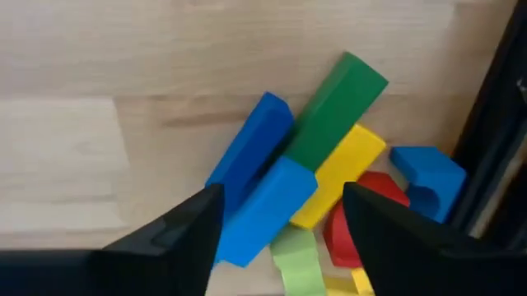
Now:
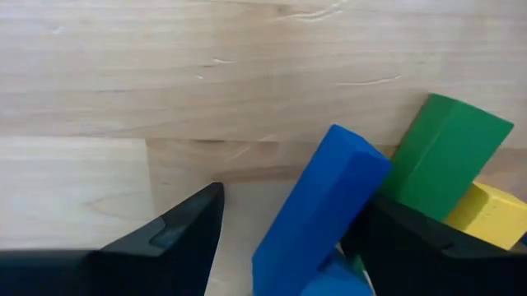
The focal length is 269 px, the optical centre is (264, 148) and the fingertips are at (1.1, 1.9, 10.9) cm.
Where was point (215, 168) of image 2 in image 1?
[166, 117]
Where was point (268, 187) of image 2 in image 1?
[206, 129]
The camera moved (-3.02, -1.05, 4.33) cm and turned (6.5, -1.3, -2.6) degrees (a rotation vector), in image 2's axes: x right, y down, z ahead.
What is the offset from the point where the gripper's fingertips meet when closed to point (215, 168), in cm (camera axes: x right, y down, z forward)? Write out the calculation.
In image 1: (166, 117)
Lens distortion: small
With the camera's turn undone = (166, 117) rotated by (-6.5, 1.3, 2.6) degrees = (174, 144)
Disparity in x = 174 - 215 = -41 px
Pixels from centre = 174 - 264 = -90 px
Depth = (focal length × move right - pixels from centre × move ahead) / disparity = (269 × (-3.02) - (-90) × 4.33) / (-41) = (-812.38 - (-389.7)) / (-41) = -422.68 / (-41) = 10.3 cm
Right of the camera = (x - centre x) × depth / focal length = (215 - 264) × 10.3 / 269 = -1.9 cm
Down from the camera = (y - centre y) × depth / focal length = (168 - 148) × 10.3 / 269 = 0.8 cm
Offset = (right, down, depth) - fingertips = (-1.9, 0.8, 10.3) - (1.1, 1.9, 10.9) = (-3.0, -1.1, -0.6) cm
Between the fingers? maybe
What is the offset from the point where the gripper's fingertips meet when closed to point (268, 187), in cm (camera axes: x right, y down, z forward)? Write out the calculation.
In image 1: (206, 129)
Lens distortion: small
With the camera's turn undone = (206, 129) rotated by (-6.5, 1.3, 2.6) degrees = (213, 157)
Disparity in x = 213 - 268 = -55 px
Pixels from centre = 213 - 264 = -51 px
Depth = (focal length × move right - pixels from centre × move ahead) / disparity = (269 × (-3.02) - (-51) × 4.33) / (-55) = (-812.38 - (-220.83)) / (-55) = -591.55 / (-55) = 10.8 cm
Right of the camera = (x - centre x) × depth / focal length = (268 - 264) × 10.8 / 269 = 0.2 cm
Down from the camera = (y - centre y) × depth / focal length = (187 - 148) × 10.8 / 269 = 1.6 cm
Offset = (right, down, depth) - fingertips = (0.2, 1.6, 10.8) - (1.1, 1.9, 10.9) = (-0.9, -0.3, -0.1) cm
Between the fingers? yes
